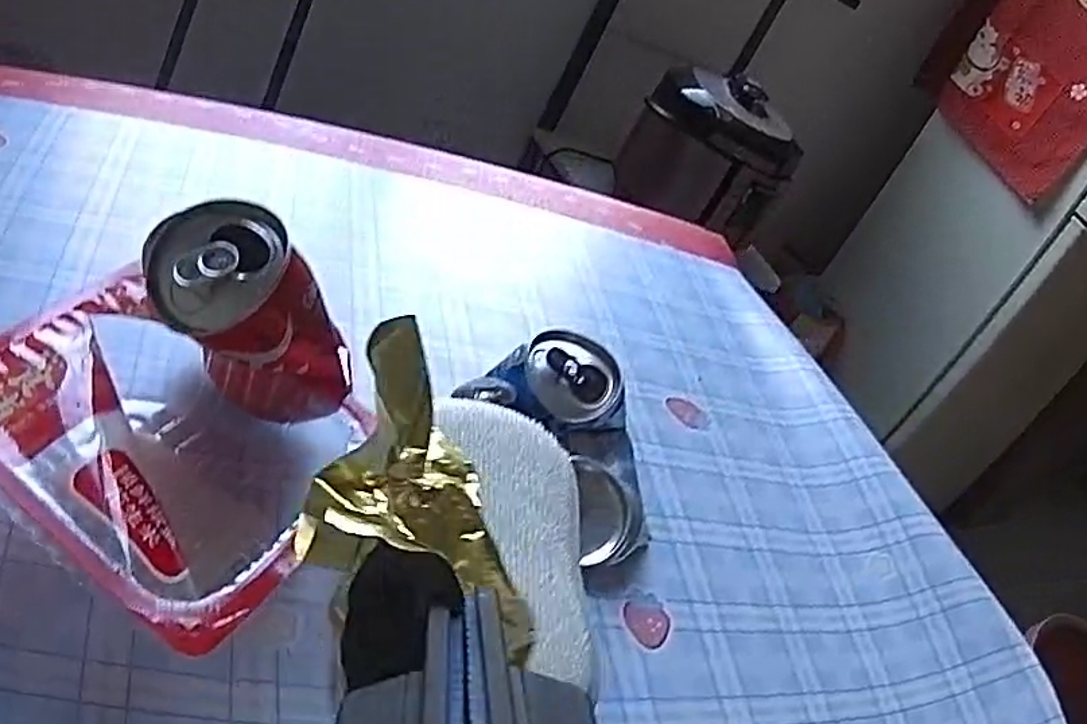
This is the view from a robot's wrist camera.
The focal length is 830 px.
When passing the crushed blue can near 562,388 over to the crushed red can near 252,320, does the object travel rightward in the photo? No
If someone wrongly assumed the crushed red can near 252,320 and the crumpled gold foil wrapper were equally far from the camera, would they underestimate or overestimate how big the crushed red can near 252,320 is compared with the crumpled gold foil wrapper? Underestimate
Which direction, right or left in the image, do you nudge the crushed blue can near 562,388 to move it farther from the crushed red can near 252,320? Right
